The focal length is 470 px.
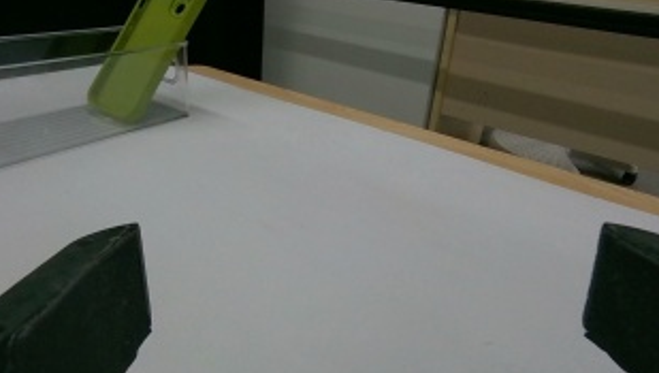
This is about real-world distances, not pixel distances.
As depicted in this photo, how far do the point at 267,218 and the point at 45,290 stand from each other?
9.70 inches

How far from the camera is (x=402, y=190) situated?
0.362 meters

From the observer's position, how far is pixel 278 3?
1.753 meters

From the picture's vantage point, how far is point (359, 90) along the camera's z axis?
167.8 cm

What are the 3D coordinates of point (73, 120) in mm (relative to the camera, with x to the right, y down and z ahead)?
(-213, -55, 386)

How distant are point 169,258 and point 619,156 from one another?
4.514ft

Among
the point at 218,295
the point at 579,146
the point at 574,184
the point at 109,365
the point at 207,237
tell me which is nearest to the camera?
the point at 109,365

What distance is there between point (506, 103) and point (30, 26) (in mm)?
1297

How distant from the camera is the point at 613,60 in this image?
1228mm

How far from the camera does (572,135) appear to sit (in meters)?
1.352

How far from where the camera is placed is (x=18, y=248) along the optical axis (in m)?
0.259

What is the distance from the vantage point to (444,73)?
4.961 feet

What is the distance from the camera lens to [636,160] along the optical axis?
1273 millimetres

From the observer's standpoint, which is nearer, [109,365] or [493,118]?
[109,365]

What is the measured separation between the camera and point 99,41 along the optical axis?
46.1cm

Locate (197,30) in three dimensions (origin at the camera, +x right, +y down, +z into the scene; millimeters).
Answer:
(-428, -503, 1521)

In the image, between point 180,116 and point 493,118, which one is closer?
point 180,116

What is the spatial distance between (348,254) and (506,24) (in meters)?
1.288

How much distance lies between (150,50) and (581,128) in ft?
4.168

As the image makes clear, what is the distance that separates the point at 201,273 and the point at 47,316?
0.649 ft

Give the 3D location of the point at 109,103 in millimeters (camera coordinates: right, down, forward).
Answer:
(-190, -72, 402)

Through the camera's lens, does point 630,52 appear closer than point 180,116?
No

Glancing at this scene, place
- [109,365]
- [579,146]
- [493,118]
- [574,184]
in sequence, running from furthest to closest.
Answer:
1. [493,118]
2. [579,146]
3. [574,184]
4. [109,365]
